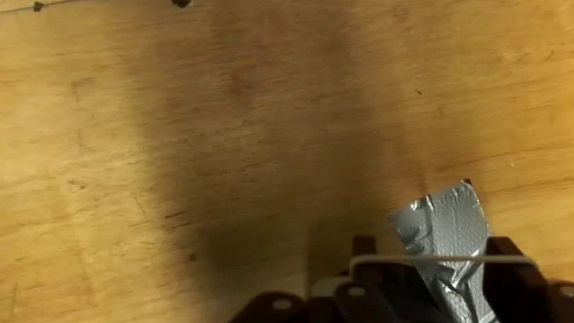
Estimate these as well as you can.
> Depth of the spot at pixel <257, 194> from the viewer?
26.3 centimeters.
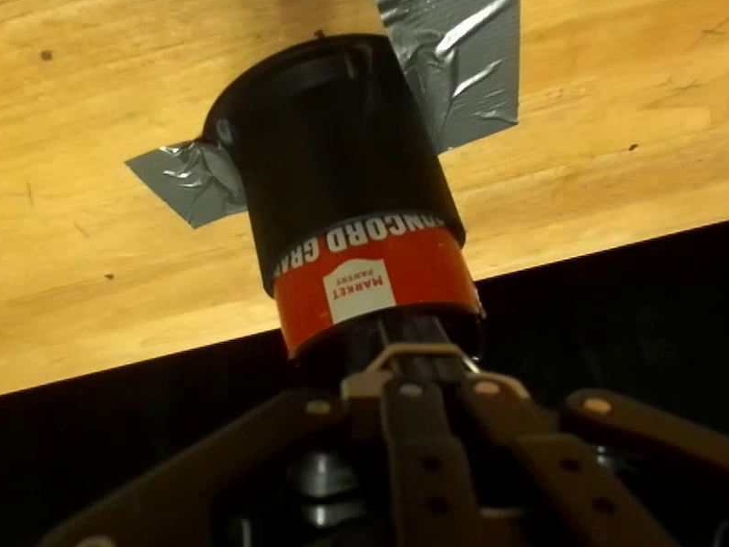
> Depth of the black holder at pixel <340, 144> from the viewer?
23.8 centimeters.
